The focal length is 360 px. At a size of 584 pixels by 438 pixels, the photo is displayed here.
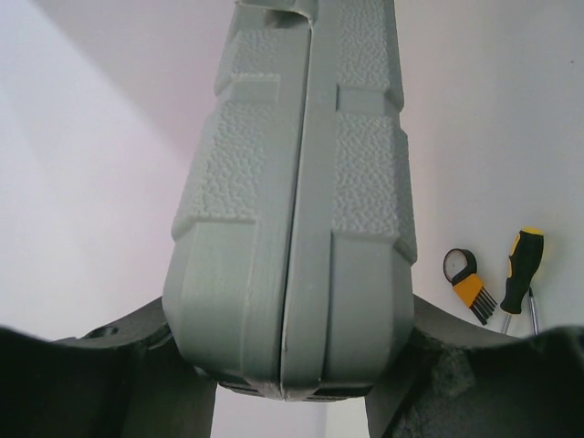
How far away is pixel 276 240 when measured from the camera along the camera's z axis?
6.1 cm

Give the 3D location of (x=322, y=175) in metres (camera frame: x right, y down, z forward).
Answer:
(0.005, -0.008, 0.066)

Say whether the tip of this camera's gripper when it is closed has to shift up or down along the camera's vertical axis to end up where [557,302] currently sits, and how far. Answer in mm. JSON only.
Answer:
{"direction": "down", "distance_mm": 53}

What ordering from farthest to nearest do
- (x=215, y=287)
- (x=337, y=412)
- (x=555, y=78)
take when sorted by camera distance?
1. (x=337, y=412)
2. (x=555, y=78)
3. (x=215, y=287)

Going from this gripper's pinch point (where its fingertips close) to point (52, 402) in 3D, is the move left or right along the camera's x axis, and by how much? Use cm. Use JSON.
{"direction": "left", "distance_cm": 2.7}

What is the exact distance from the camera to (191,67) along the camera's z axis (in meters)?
0.76

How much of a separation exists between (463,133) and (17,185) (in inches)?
29.24

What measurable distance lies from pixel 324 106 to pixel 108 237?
2.295 ft

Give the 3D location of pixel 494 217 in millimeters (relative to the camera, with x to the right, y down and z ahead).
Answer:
(215, -2, 381)

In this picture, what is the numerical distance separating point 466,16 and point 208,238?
0.53 metres

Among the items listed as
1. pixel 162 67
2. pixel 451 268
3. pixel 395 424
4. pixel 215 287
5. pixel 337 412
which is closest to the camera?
pixel 215 287

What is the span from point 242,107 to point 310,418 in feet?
2.60

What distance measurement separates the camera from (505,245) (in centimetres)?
36.1

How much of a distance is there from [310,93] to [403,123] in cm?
54.7

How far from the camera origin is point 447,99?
18.75 inches

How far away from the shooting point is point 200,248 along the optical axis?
63mm

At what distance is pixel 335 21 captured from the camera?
0.09 meters

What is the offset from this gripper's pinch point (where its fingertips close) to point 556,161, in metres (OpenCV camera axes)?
(0.239, -0.072, 0.169)

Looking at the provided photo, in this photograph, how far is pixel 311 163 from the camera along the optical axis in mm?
67

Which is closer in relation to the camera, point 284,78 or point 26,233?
point 284,78

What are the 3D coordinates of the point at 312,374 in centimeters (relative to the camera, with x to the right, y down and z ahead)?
(0.3, 2.5, 5.7)

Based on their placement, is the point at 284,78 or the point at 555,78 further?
the point at 555,78

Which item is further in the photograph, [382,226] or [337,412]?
[337,412]

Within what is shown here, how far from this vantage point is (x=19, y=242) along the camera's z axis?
0.63 m

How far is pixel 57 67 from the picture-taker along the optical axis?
0.68m

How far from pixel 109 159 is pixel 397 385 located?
2.422 ft

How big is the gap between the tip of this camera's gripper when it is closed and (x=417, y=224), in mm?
403
